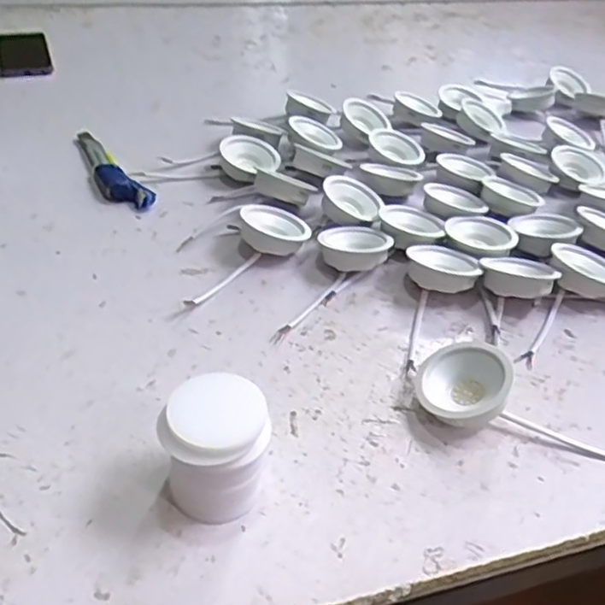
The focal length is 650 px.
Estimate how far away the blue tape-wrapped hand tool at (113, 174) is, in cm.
74.2
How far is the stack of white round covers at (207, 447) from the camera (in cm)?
40.6
